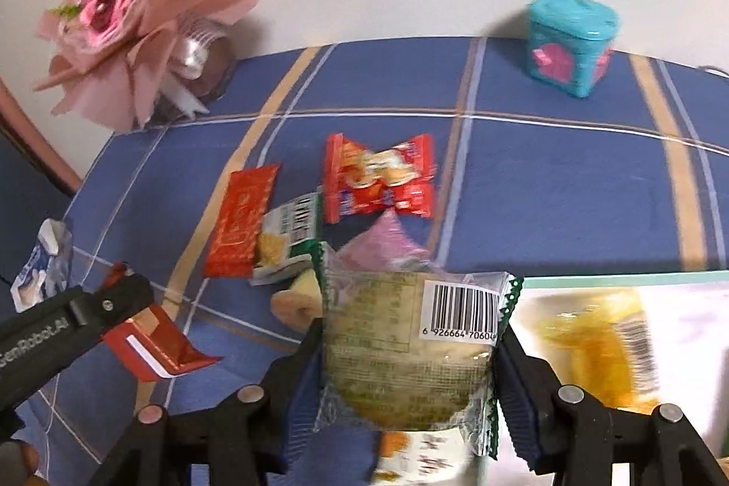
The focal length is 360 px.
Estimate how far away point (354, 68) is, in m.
0.391
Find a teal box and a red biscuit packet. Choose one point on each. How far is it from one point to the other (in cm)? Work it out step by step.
Teal box: pixel (571, 29), depth: about 25.1 cm
Red biscuit packet: pixel (363, 181), depth: about 25.4 cm
Difference in the image plane: about 22.6 cm
Depth difference = 25.4 - 25.1 = 0.3 cm
Total distance = sqrt(difference in the image plane^2 + depth difference^2) = sqrt(22.6^2 + 0.3^2) = 22.6 cm
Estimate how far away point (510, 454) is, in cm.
17.6
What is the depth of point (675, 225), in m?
0.225
